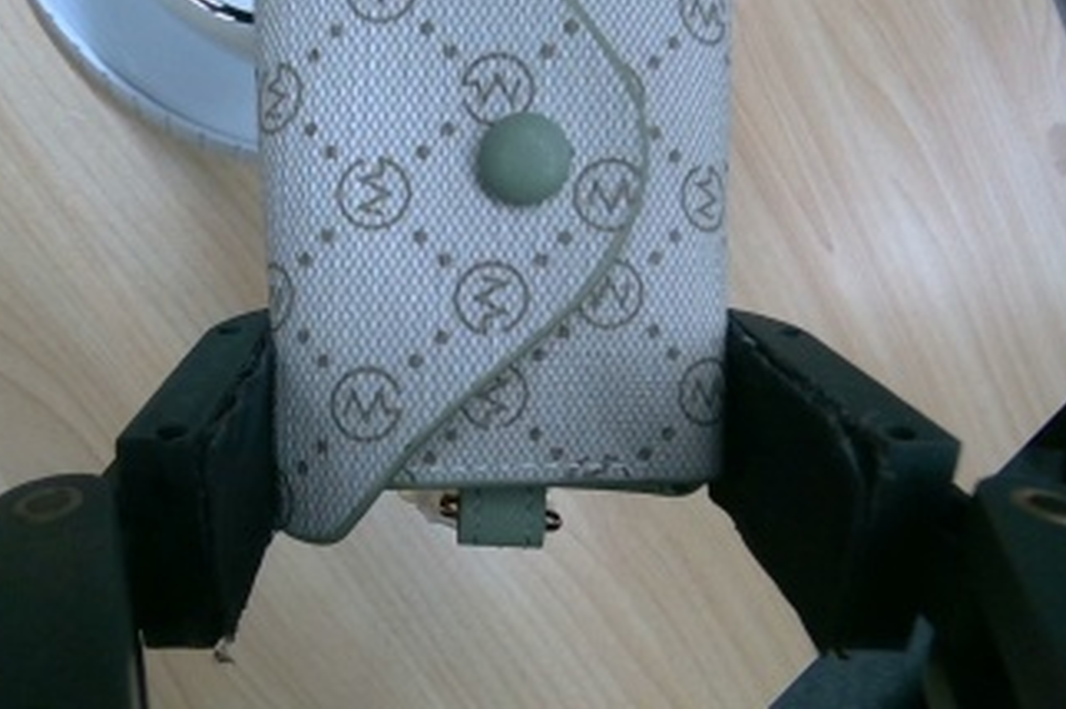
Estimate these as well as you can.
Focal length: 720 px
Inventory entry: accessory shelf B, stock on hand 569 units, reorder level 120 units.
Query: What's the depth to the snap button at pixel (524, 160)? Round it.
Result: 8 centimetres
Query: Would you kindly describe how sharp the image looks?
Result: The image is slightly soft and grainy, though the main shapes and patterns are still clear.
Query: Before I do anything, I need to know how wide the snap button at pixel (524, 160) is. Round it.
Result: 1 centimetre
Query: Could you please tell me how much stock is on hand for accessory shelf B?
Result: The stock on hand for accessory shelf B is 569 units.
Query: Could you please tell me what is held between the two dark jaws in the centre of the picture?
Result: A patterned pouch or wallet
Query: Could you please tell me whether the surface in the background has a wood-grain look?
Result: Yes, the surface in the background has a light wood-grain look.
